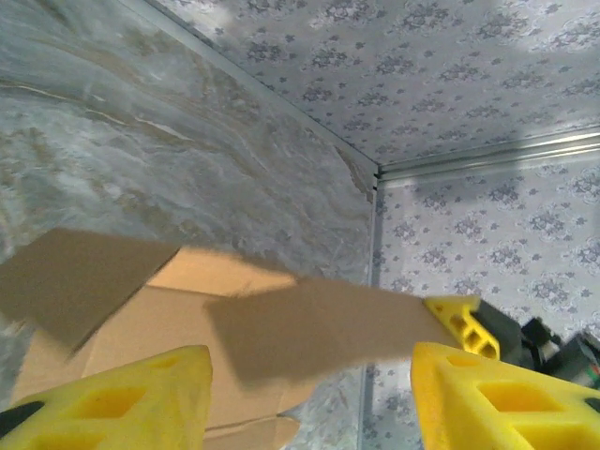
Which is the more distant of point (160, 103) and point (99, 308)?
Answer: point (160, 103)
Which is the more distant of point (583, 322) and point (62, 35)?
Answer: point (583, 322)
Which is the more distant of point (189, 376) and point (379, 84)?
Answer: point (379, 84)
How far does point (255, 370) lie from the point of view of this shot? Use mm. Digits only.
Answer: 124
